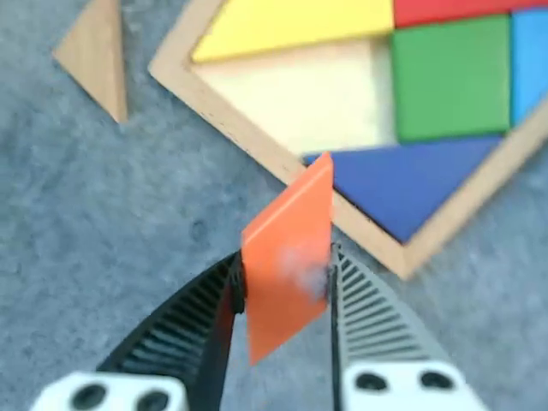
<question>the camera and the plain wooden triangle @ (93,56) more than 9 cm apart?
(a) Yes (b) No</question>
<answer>a</answer>
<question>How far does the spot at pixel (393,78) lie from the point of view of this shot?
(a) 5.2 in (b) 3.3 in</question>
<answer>a</answer>
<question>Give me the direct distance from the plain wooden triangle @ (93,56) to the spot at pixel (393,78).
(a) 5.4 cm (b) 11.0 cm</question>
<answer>b</answer>
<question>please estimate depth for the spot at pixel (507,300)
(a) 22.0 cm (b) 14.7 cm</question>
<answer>b</answer>
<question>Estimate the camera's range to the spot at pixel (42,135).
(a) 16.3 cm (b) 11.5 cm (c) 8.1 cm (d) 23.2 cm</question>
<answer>a</answer>
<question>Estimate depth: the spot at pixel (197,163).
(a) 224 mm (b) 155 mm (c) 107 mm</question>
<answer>b</answer>
